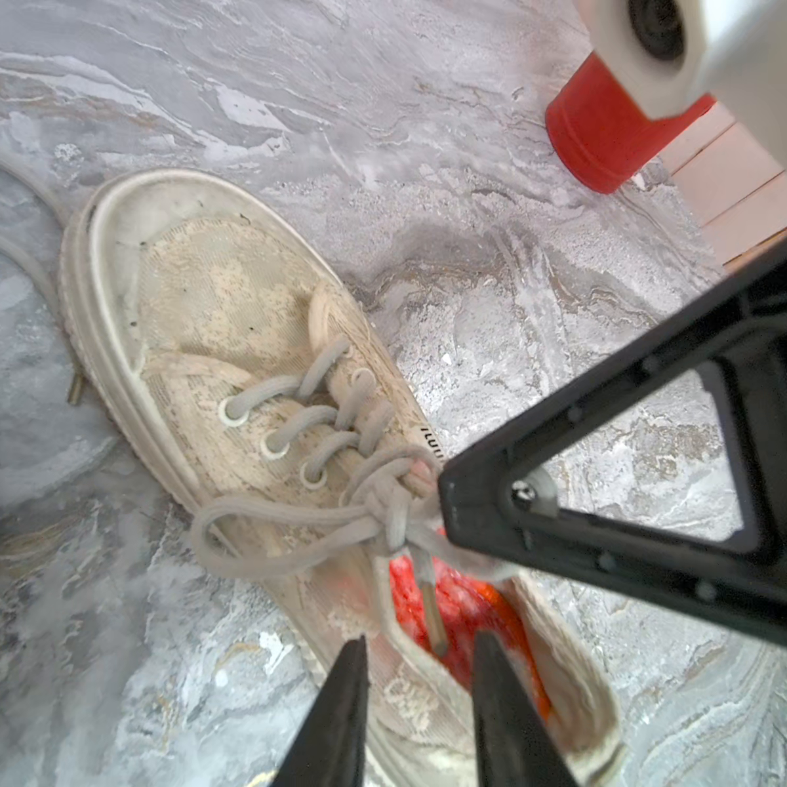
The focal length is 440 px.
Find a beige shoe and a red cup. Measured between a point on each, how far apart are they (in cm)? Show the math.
Beige shoe: pixel (242, 370), depth ≈ 14.0 cm
Red cup: pixel (605, 138), depth ≈ 33.2 cm
Gap across the image ≈ 26.4 cm
Depth gap = 33.2 − 14.0 = 19.2 cm
Straight-line distance = √(gap across the image² + depth gap²) = √(26.4² + 19.2²) = 32.6 cm
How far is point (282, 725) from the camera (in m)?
0.161
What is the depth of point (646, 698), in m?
0.244
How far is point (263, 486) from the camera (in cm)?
13.2
